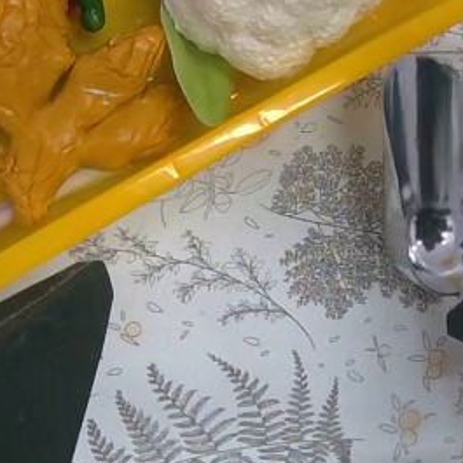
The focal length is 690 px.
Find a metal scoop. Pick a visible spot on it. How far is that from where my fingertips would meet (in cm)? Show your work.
Where the fingertips would meet: pixel (306, 283), depth ≈ 14.9 cm
Metal scoop: pixel (441, 189), depth ≈ 31.7 cm
Ahead = object depth - fingertip depth = 31.7 - 14.9 = 16.8 cm
Right of the fingertips ≈ 6.0 cm
Down from the fingertips ≈ -2.3 cm
Total distance = √(ahead² + right² + down²) = √(16.8² + 6.0² + (-2.3)²) = 18.0 cm
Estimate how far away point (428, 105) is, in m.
0.315
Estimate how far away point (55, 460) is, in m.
0.121
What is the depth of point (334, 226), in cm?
35.8
